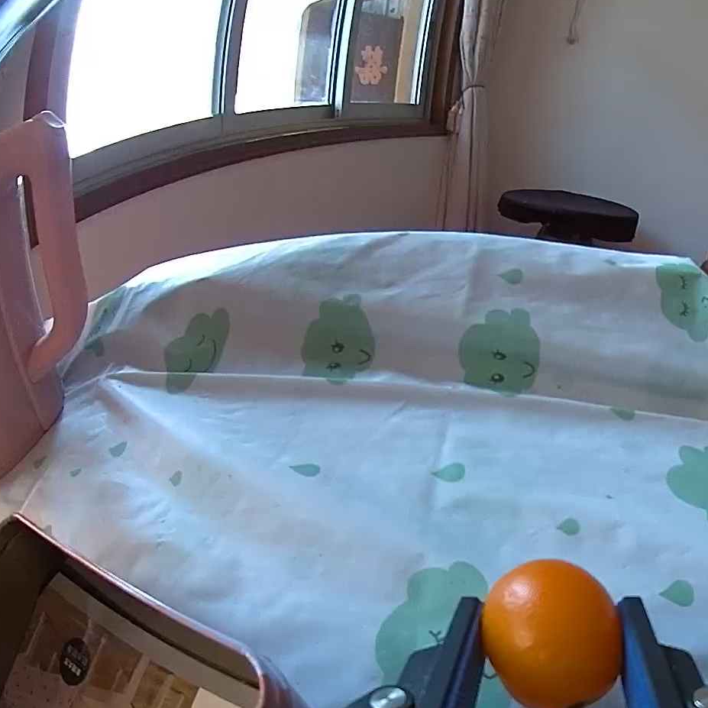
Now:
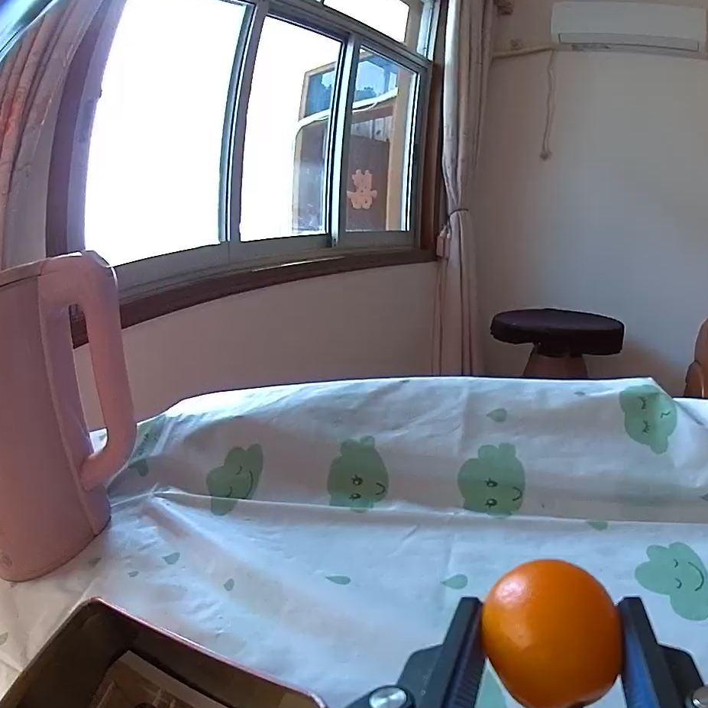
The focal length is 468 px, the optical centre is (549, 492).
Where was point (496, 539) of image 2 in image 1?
[501, 422]
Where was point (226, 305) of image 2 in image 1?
[216, 178]
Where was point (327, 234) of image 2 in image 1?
[330, 105]
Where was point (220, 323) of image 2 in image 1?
[209, 196]
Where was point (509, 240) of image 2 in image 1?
[525, 119]
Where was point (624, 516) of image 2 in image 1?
[653, 408]
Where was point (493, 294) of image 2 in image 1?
[504, 172]
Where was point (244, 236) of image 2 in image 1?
[240, 108]
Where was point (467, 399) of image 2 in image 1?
[477, 256]
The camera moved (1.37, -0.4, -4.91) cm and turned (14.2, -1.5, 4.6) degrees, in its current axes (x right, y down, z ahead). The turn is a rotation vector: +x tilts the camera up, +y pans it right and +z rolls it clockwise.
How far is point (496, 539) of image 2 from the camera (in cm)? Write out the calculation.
In image 1: (501, 422)
Lens distortion: small
Without the rotation = (501, 422) rotated by (-14.2, 1.5, -4.6) degrees = (513, 542)
Shift in x = 513 - 496 = 17 px
Pixels from centre = 513 - 549 = -36 px
Depth = (focal length * move right - pixels from centre * move ahead) / shift = (468 * 1.37 - (-36) * (-4.91)) / 17 = (641.16 - 176.76) / 17 = 464.4 / 17 = 27.3 cm
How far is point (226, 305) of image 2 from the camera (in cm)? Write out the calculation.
In image 1: (216, 178)
Lens distortion: too large to triangulate
Depth ~ 97.5 cm
